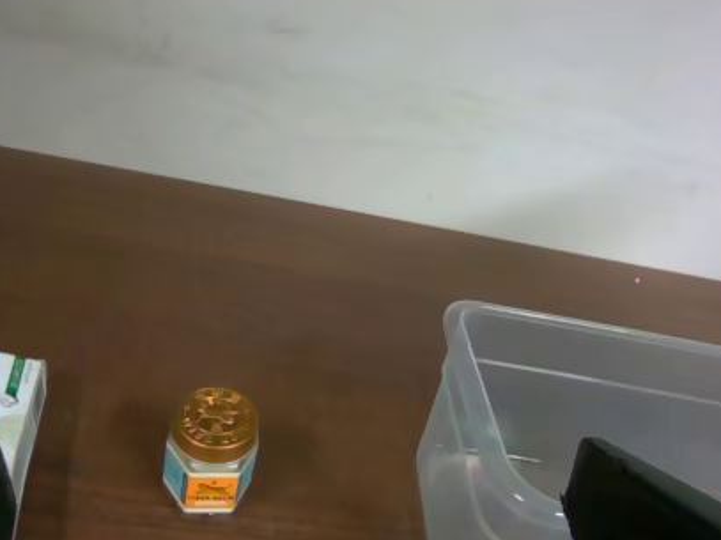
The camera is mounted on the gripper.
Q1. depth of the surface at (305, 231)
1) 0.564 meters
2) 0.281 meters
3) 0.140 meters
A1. 1)

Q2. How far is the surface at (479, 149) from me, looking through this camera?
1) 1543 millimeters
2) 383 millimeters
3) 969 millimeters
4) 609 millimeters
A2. 4)

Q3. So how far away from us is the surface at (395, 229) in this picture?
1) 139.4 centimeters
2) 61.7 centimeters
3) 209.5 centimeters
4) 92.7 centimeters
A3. 2)

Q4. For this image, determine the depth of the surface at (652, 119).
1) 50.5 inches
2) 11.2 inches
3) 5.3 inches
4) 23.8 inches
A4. 4)

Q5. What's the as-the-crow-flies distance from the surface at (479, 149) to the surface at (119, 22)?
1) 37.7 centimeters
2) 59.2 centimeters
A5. 1)

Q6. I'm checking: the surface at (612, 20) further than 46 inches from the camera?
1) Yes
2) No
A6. 2)

